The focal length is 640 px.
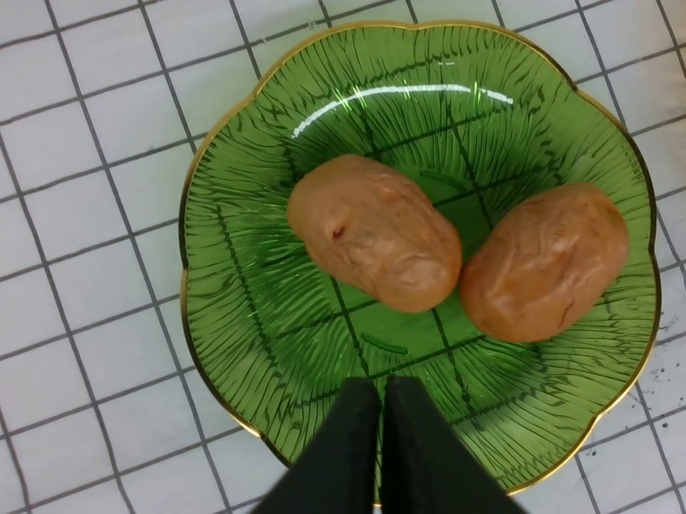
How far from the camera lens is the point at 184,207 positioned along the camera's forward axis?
0.319 metres

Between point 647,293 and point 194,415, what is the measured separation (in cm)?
25.0

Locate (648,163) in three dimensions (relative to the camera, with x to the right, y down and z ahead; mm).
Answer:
(179, -55, 374)

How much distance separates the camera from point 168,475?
1.150 feet

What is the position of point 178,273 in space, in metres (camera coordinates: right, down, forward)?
(-0.090, 0.009, 0.358)

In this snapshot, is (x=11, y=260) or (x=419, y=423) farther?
(x=11, y=260)

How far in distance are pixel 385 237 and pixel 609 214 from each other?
0.111 metres

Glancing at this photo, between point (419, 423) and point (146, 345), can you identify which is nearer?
point (419, 423)

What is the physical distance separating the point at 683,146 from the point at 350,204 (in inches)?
8.43

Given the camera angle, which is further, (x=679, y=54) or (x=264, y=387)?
(x=679, y=54)

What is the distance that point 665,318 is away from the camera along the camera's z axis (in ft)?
1.208

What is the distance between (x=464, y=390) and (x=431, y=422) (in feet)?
0.893

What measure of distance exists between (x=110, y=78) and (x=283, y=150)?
0.104m

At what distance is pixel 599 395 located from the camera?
13.01 inches

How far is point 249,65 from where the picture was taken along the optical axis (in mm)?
367

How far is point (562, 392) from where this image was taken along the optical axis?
1.126 feet

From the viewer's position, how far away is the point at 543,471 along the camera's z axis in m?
0.320

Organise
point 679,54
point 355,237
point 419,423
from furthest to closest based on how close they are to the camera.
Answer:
point 679,54 > point 355,237 > point 419,423

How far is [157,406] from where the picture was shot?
35.3cm

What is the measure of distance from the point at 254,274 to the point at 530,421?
169 mm

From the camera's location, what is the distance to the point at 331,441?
0.090m

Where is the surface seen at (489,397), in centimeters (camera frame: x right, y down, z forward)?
(8.2, 7.8, 35.6)

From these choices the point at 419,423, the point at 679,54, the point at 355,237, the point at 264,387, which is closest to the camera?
the point at 419,423
